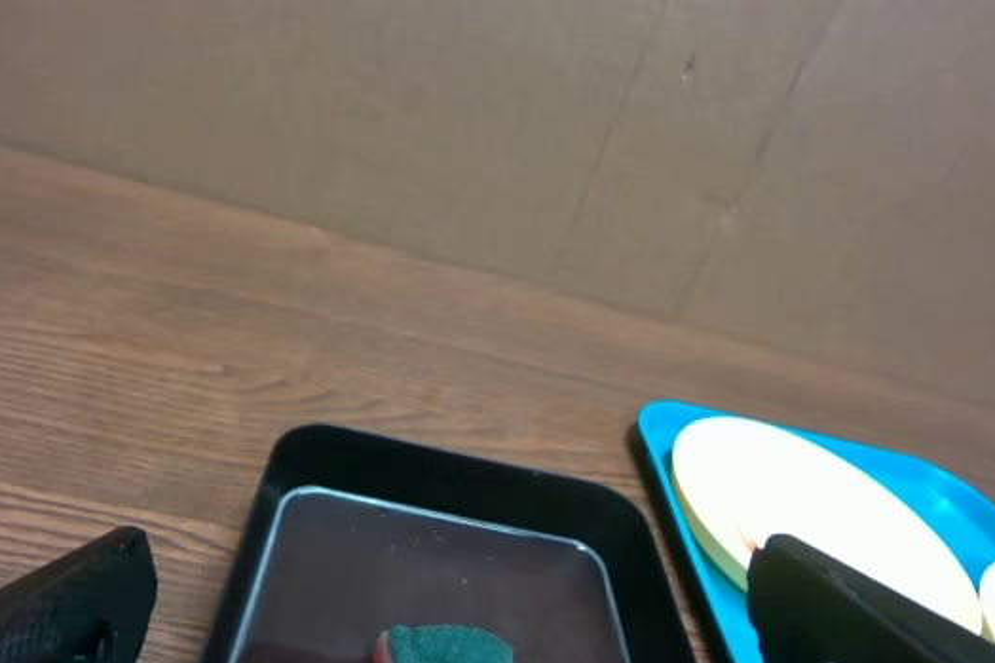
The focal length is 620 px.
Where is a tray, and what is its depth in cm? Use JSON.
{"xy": [407, 534], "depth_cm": 30.9}
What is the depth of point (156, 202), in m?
0.548
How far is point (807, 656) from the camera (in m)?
0.082
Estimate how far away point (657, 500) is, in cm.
39.7
